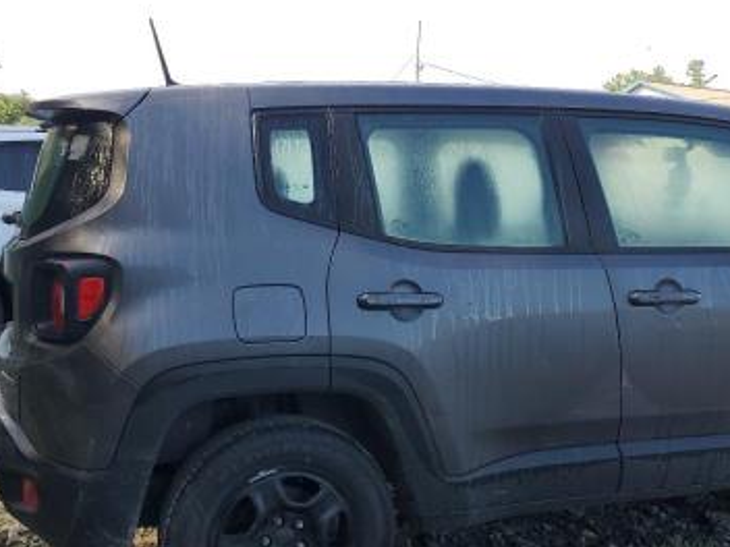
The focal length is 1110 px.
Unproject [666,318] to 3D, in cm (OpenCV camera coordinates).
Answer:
(104, 15, 376)

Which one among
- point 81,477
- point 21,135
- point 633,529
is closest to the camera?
point 81,477

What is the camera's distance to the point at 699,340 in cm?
379

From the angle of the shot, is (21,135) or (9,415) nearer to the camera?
(9,415)

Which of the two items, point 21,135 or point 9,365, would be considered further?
point 21,135

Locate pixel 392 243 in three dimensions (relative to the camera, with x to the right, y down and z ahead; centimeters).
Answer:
(9, -9, 354)

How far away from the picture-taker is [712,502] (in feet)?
15.6

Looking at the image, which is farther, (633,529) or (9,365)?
(633,529)

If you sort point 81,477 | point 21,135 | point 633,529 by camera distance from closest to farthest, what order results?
point 81,477, point 633,529, point 21,135

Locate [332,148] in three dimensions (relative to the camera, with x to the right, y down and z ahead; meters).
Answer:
(-0.10, -0.40, 3.59)

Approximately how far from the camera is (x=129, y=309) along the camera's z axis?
10.7ft

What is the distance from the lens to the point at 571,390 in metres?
3.65

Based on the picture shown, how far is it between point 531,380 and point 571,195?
26.5 inches

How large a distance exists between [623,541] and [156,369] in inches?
82.7

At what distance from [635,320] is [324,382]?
3.61 ft

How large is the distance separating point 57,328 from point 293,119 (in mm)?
973

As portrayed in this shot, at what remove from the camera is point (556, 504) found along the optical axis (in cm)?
372

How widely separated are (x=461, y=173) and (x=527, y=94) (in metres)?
0.43

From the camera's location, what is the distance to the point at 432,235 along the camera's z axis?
3.60 metres

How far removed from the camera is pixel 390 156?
3652 mm

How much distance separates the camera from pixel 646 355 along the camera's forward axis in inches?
147

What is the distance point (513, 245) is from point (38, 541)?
7.40 ft

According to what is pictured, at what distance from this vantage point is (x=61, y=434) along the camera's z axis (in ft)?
11.0
